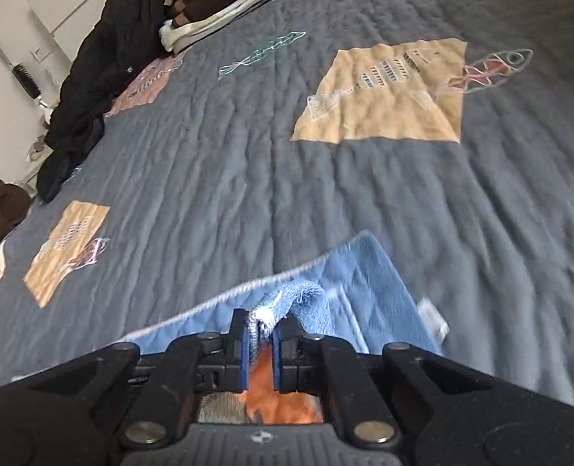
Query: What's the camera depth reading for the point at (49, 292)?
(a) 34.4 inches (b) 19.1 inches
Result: (b)
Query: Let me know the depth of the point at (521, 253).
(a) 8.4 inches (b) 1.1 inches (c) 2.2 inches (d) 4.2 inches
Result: (a)
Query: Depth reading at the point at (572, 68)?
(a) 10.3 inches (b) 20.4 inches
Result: (a)
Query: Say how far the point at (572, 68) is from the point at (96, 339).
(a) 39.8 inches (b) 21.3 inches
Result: (b)
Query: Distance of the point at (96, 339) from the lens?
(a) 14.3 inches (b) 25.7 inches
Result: (a)
